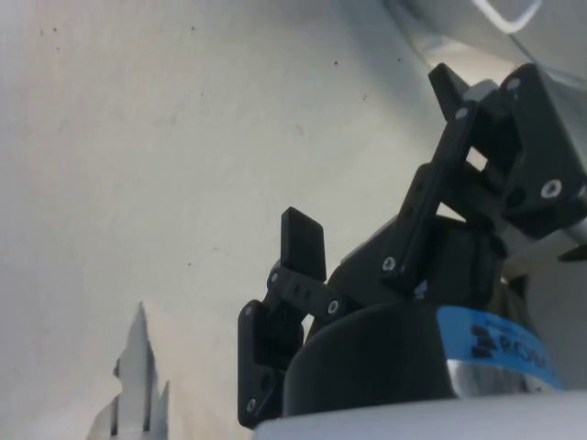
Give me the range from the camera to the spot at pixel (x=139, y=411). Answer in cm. approximately 70.7 centimetres
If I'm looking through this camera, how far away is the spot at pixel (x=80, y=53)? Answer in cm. approximately 49.6 centimetres
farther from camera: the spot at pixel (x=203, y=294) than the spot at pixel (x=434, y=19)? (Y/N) Y
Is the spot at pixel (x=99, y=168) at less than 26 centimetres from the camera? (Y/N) N
